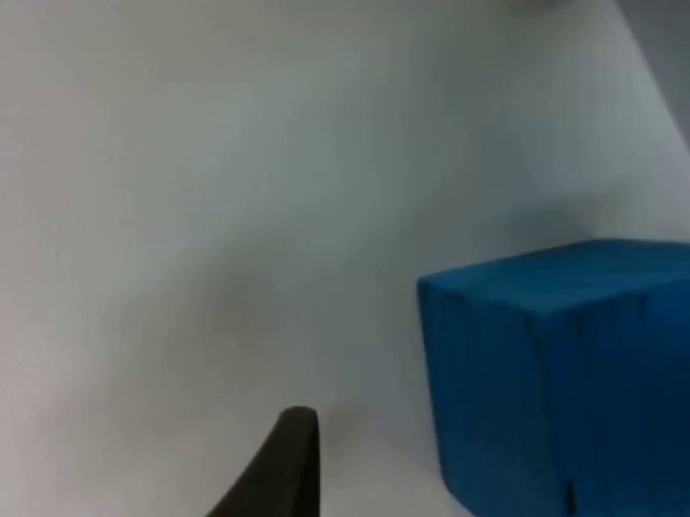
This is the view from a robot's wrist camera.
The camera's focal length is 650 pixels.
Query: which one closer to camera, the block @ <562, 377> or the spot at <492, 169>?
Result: The block @ <562, 377> is closest.
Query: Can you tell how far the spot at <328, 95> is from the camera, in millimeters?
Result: Depth: 138 mm.
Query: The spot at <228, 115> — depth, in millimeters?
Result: I'd estimate 132 mm.
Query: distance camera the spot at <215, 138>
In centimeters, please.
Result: Somewhere near 13.2 cm.
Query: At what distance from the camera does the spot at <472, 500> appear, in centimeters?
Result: 13.9 cm or so.
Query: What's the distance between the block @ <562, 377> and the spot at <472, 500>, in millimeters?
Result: Roughly 48 mm.
